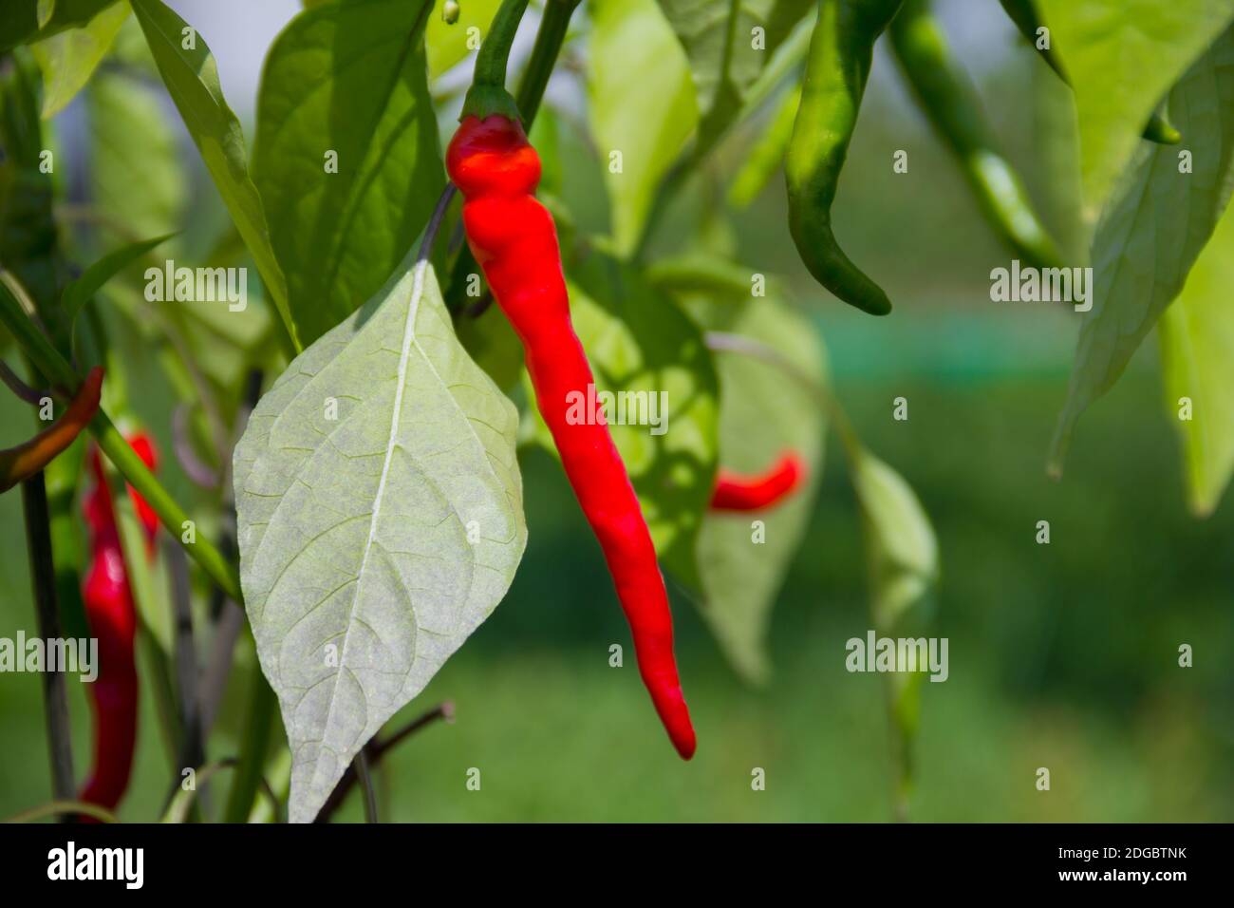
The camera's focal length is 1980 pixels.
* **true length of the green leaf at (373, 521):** 0.10 m.
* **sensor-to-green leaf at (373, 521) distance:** 0.35 m.
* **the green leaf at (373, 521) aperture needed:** 0.05 m.
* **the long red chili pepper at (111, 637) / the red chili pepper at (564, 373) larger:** The red chili pepper.
